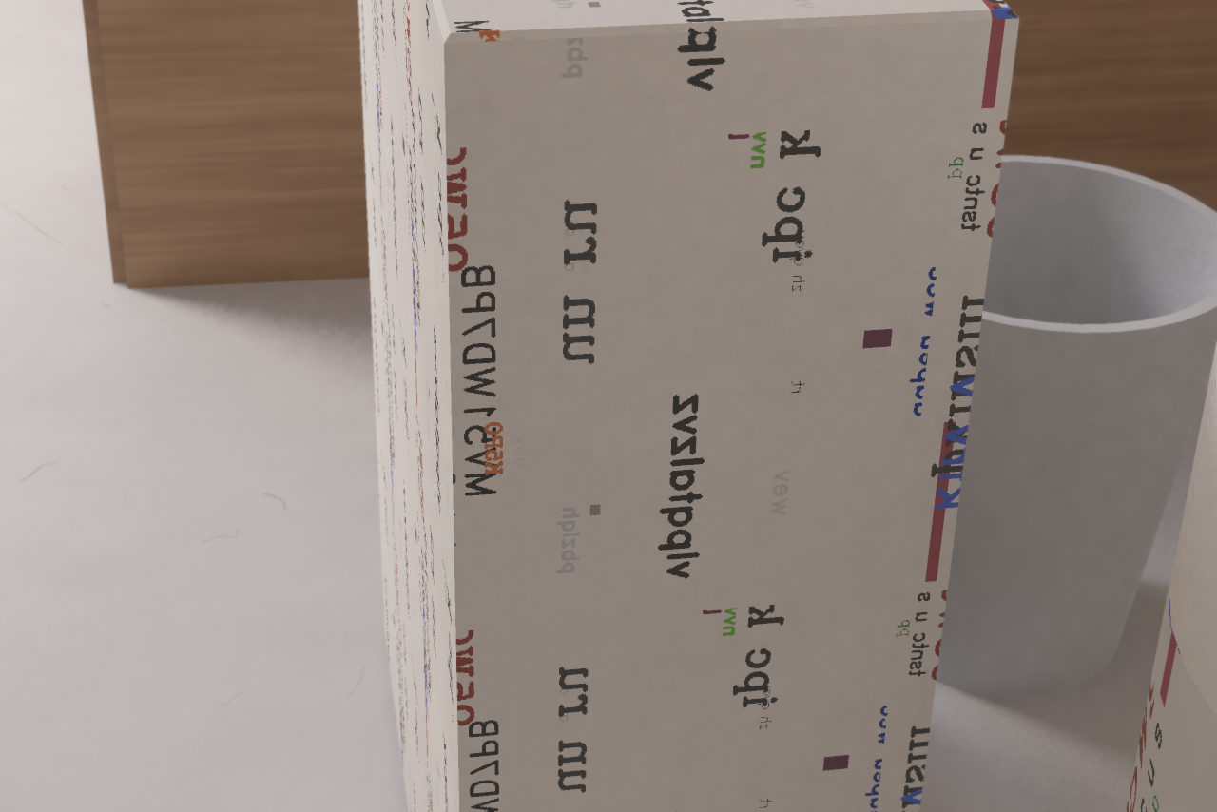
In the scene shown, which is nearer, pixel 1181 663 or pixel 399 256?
pixel 1181 663

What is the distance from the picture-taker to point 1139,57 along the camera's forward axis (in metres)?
0.596

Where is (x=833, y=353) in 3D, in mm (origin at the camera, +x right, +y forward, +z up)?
(26, 252, 6)

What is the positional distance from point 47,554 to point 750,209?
0.286 meters

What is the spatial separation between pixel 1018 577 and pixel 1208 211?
8.3cm

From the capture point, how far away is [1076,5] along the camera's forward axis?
58.5cm

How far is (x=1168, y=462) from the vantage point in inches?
16.55

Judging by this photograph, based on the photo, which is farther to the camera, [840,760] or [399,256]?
[399,256]

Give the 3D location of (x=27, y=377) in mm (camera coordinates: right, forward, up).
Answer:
(-148, 548, 7)

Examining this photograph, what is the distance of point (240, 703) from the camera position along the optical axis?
0.439 metres

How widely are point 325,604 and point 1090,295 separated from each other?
0.177 m

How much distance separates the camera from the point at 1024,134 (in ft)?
1.980

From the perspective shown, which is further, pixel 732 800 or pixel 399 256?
pixel 399 256

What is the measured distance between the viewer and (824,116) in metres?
0.236

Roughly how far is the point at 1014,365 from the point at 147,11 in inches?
10.38

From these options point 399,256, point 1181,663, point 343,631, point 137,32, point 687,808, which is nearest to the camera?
point 1181,663

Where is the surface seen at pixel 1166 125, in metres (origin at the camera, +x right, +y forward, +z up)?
(0.157, 0.609, 0.079)

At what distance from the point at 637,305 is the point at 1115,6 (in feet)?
1.251

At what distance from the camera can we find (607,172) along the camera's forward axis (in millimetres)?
235

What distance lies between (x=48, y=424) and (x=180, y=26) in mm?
108

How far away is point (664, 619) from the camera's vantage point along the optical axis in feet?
0.879

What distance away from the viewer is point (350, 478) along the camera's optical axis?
51.1cm

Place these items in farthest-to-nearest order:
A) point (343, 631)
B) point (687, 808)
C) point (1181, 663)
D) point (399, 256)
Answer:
point (343, 631) > point (399, 256) > point (687, 808) > point (1181, 663)
